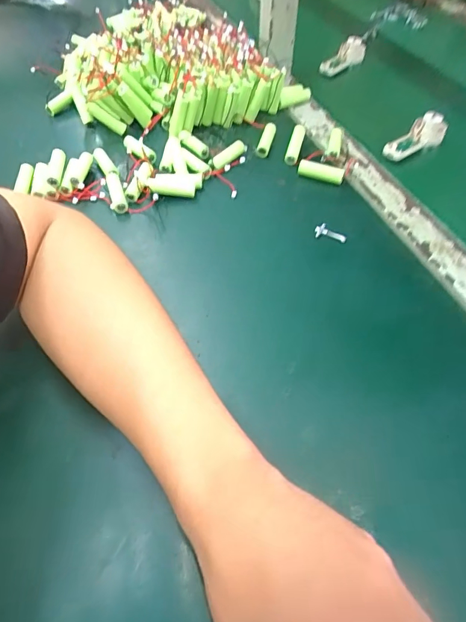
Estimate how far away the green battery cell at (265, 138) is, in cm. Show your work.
Edge pixels: (273, 123), (259, 157)
Real span ≈ 4.4 cm
Span in pixels = √((273 - 259)² + (157 - 123)²) = 37 px
Focal length ≈ 410 px
Depth = focal length × real span / span in pixels = 410 × 4.4 / 37 = 48.8 cm
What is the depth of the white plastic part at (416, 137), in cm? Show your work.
Edge pixels: (384, 156), (443, 116)
Real span ≈ 8.7 cm
Span in pixels = √((443 - 384)² + (156 - 116)²) = 71 px
Depth = focal length × real span / span in pixels = 410 × 8.7 / 71 = 50.2 cm
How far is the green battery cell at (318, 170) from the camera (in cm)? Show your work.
Edge pixels: (298, 166), (343, 177)
Real span ≈ 5.2 cm
Span in pixels = √((343 - 298)² + (177 - 166)²) = 46 px
Depth = focal length × real span / span in pixels = 410 × 5.2 / 46 = 46.3 cm
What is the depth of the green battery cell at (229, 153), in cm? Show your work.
Edge pixels: (213, 167), (244, 144)
Real span ≈ 4.4 cm
Span in pixels = √((244 - 213)² + (167 - 144)²) = 39 px
Depth = focal length × real span / span in pixels = 410 × 4.4 / 39 = 46.3 cm
